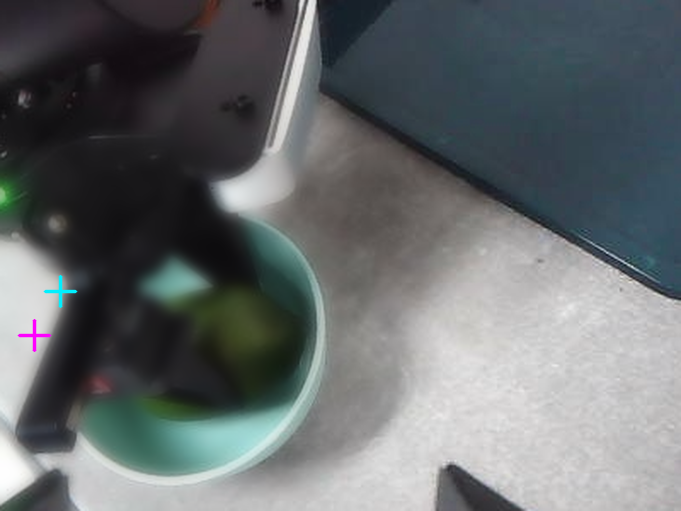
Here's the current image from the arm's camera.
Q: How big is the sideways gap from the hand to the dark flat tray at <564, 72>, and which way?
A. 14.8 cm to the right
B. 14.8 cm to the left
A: A. 14.8 cm to the right
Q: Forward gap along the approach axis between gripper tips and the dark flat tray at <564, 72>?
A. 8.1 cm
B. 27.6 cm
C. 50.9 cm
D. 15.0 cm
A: B. 27.6 cm
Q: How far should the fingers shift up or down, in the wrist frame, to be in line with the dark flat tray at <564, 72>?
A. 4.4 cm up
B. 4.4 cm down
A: A. 4.4 cm up
